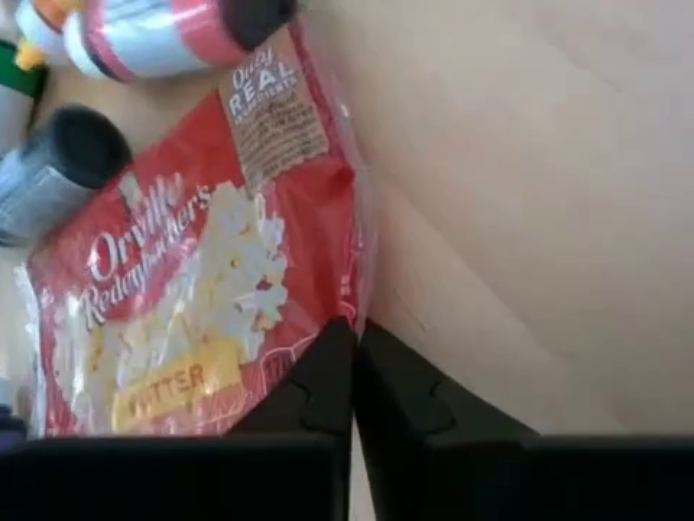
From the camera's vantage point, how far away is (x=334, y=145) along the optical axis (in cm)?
11.6

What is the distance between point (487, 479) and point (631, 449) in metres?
0.013

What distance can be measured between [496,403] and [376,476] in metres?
0.033

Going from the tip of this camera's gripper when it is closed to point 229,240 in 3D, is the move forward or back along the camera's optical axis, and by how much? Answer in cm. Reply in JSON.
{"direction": "forward", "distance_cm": 1.9}

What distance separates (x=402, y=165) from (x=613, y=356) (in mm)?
64

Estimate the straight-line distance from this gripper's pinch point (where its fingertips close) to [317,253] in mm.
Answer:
22

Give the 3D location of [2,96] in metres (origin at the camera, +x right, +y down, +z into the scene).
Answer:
(-0.180, -0.086, 0.229)

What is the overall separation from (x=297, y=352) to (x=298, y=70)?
0.073m

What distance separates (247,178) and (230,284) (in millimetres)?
30

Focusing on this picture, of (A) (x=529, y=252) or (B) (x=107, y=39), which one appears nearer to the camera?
(A) (x=529, y=252)

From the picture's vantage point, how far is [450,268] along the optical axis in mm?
112

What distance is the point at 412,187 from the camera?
0.121 meters

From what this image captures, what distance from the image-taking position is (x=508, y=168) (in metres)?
0.109

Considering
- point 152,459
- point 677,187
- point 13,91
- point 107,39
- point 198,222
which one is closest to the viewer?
point 152,459

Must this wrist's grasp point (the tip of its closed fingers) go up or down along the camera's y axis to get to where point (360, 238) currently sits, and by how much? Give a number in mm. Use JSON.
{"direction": "up", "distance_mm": 23}

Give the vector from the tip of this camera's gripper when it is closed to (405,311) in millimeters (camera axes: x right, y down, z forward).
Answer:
(12, -5, 7)

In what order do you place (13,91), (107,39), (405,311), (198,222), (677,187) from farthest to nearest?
(13,91) > (107,39) > (198,222) > (405,311) > (677,187)

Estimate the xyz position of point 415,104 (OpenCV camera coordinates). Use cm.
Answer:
(1.8, -4.1, 12.4)

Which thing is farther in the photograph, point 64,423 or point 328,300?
point 64,423

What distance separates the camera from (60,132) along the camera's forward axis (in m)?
0.169

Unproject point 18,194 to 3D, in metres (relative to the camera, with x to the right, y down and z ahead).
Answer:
(-0.135, -0.027, 0.182)

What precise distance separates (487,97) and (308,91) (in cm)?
4.4

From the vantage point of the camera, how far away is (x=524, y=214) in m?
0.106

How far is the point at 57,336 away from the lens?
0.575 ft

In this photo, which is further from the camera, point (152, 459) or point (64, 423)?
point (64, 423)

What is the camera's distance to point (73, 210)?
0.599 feet

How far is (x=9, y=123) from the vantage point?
9.22 inches
